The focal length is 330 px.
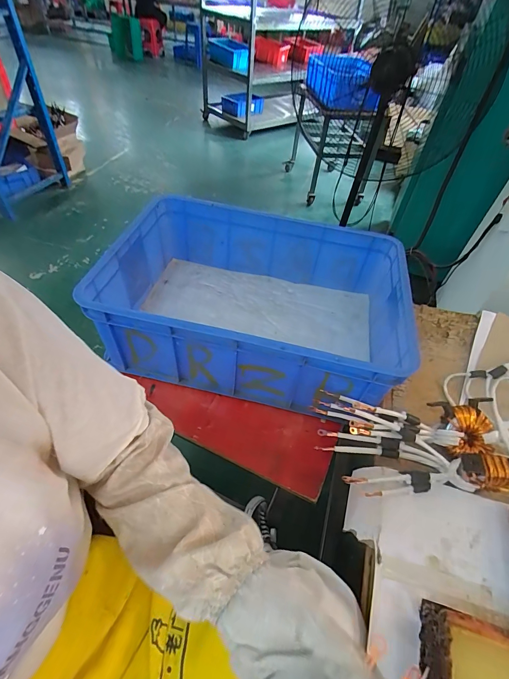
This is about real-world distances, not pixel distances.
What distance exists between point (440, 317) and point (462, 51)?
5.603ft

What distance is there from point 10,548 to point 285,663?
0.707 ft

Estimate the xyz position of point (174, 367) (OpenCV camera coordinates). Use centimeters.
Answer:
(-16.2, 5.7, 67.6)

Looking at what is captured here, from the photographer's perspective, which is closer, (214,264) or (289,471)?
(289,471)

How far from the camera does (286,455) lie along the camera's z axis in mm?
637

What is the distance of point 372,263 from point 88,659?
86.4 cm

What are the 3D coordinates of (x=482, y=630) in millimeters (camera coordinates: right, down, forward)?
(252, 322, 369)

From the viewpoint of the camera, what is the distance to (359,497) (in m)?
0.506

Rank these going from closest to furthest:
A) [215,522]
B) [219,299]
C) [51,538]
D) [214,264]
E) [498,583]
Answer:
[51,538] < [215,522] < [498,583] < [219,299] < [214,264]

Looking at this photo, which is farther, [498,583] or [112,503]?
[498,583]

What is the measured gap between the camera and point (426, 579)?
447 millimetres

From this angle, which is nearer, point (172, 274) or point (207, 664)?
point (207, 664)

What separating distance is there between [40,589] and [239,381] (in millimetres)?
470

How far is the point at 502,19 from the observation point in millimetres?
1376

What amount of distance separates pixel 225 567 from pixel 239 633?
4.5 centimetres

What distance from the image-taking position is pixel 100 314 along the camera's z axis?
1.911ft

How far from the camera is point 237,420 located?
671mm

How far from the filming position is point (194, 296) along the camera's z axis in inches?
33.99

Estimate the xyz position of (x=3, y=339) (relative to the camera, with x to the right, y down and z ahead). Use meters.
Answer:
(-0.151, 0.000, 0.200)

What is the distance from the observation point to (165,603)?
0.362 meters

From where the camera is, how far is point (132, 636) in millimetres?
344

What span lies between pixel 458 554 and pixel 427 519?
5.3cm

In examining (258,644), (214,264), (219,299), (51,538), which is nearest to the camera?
(51,538)
